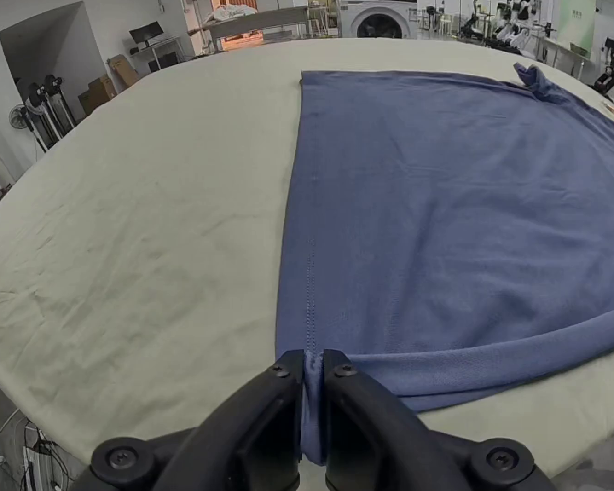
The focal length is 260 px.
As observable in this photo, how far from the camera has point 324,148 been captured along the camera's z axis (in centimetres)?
22.3

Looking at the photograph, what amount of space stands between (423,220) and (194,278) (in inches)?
6.52

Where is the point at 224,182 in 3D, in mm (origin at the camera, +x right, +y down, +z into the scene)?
(-68, -52, 206)

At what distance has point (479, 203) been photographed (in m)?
0.188

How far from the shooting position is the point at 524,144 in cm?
23.1

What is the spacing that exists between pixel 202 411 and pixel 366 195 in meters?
0.185

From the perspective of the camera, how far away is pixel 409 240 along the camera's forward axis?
17.5cm

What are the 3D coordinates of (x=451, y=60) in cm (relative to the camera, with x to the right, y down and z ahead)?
(35.8, -46.0, 47.5)

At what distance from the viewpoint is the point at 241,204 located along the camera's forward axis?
0.611 ft

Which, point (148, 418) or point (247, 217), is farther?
point (247, 217)

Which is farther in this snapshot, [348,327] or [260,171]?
[260,171]

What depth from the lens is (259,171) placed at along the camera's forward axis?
21.1 cm

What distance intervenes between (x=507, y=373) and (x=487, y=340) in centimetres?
2.6

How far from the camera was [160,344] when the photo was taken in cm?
12.5

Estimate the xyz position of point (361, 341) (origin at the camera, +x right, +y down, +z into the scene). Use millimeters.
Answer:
(31, 56, 143)

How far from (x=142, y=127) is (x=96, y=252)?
0.283 m

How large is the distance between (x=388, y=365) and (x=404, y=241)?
86 millimetres

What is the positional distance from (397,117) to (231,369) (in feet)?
0.922

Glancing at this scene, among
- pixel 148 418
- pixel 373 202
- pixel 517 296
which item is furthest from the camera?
pixel 373 202

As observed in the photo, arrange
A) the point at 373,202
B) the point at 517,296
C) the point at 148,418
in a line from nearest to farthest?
the point at 148,418 < the point at 517,296 < the point at 373,202

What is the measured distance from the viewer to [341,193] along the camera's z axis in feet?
0.675

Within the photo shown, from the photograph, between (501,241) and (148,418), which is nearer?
(148,418)

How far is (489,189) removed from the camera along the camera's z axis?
0.636 ft
